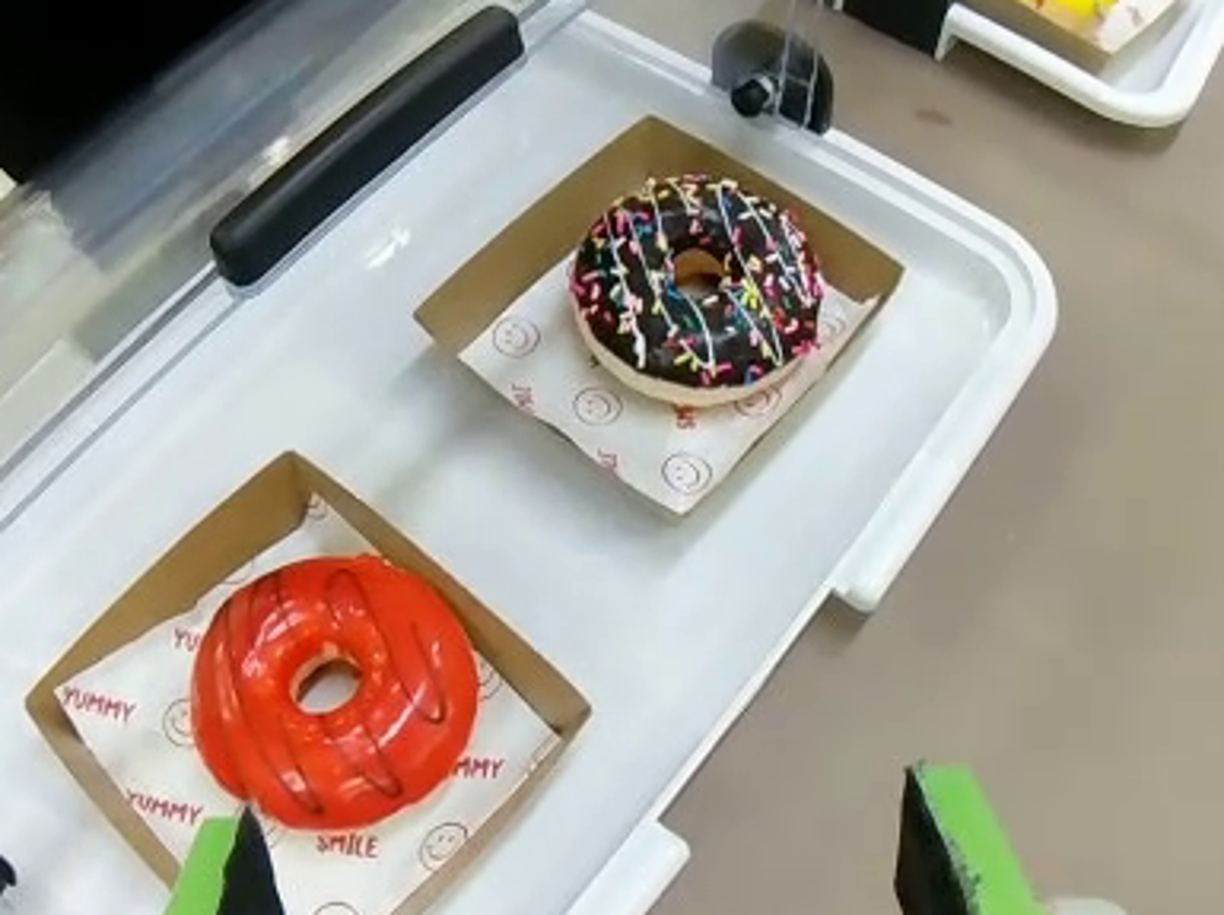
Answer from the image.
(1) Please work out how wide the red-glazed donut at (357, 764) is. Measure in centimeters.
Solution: 9.2 centimeters
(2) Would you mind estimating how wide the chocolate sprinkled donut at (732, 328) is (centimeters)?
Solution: 9.4 centimeters
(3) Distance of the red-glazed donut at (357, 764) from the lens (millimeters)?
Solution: 338 millimeters
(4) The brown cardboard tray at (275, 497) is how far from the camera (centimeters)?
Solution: 39.7 centimeters
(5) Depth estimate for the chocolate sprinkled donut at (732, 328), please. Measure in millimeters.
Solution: 413 millimeters
